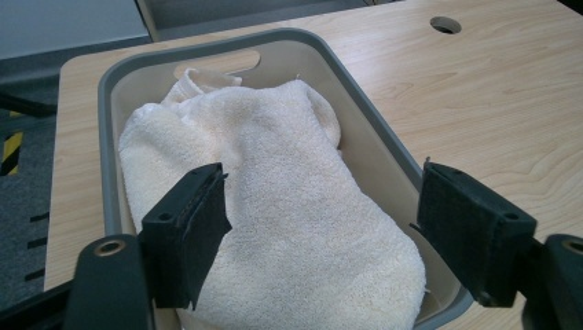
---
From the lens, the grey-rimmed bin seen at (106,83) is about 24 cm away.
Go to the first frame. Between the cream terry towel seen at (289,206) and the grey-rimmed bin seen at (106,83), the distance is 19 cm.
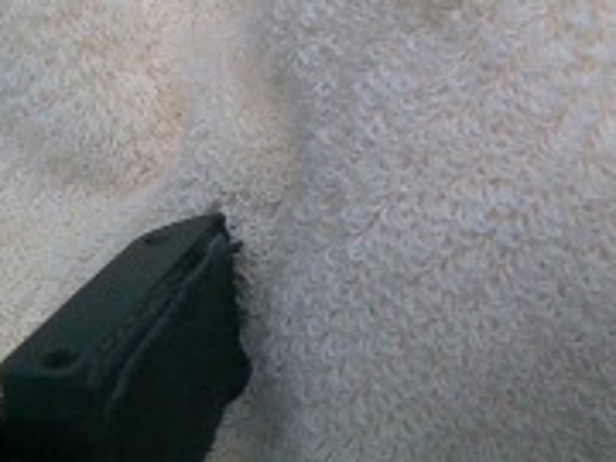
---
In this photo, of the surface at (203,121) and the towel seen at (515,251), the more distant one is the surface at (203,121).
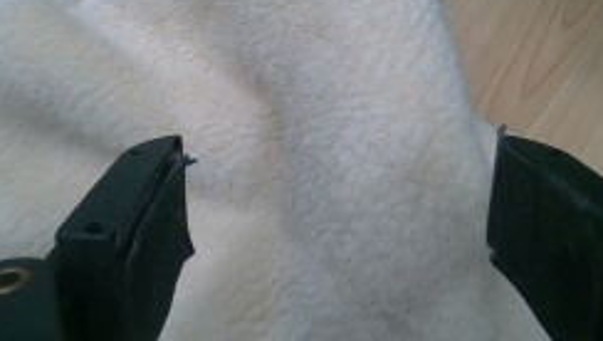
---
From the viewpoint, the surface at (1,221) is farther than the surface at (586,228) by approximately 11 cm.
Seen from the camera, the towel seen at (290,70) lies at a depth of 19 cm.
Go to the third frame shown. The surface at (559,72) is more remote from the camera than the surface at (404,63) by 8 cm.
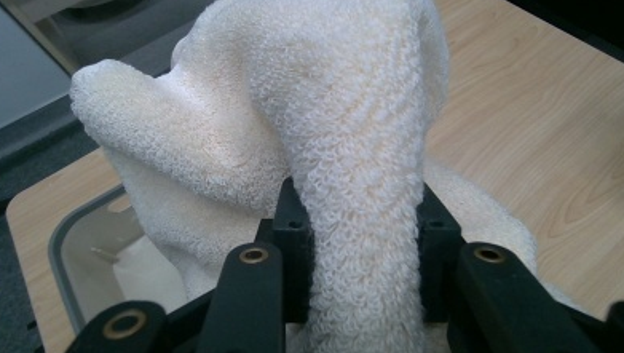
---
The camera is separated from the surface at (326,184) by 8 cm.
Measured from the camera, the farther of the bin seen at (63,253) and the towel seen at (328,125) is the bin.
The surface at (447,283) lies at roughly 8 cm from the camera.
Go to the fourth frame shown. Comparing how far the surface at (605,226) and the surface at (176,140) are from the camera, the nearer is the surface at (176,140).
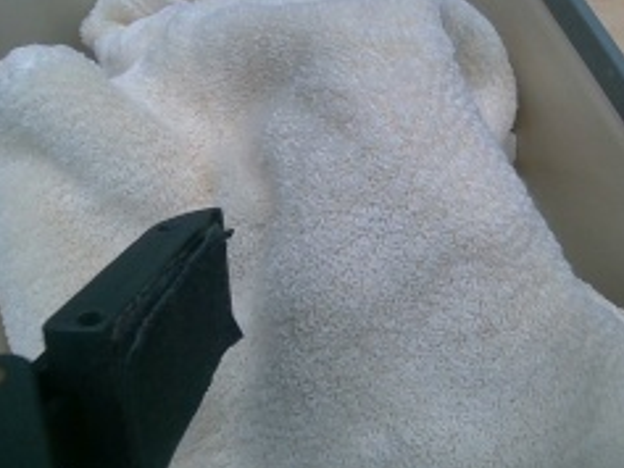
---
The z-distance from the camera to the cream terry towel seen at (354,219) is 12 cm.
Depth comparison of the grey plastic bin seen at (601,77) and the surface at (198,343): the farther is the grey plastic bin seen at (601,77).
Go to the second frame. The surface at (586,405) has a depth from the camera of 7 cm.
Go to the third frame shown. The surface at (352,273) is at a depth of 17 cm.
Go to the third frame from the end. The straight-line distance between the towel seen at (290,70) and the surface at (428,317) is 9 cm.
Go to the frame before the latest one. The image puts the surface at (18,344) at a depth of 98 cm.
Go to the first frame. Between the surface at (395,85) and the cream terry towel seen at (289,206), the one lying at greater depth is the surface at (395,85).
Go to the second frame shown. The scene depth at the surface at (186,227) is 9 cm.
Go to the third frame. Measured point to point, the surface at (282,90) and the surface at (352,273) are 7 cm apart.
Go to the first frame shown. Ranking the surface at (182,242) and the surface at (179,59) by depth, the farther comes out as the surface at (179,59).
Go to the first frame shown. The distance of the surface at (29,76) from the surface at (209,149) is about 150 cm.
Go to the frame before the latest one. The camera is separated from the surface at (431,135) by 45 cm.
